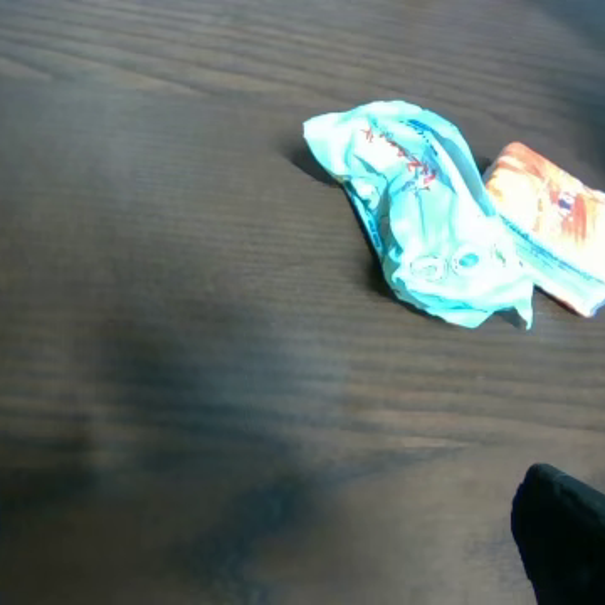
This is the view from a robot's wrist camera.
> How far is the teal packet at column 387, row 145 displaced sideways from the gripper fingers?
Approximately 59 mm right.
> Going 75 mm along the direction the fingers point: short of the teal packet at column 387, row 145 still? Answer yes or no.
Yes
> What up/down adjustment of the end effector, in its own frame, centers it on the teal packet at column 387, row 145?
Move 32 mm up.
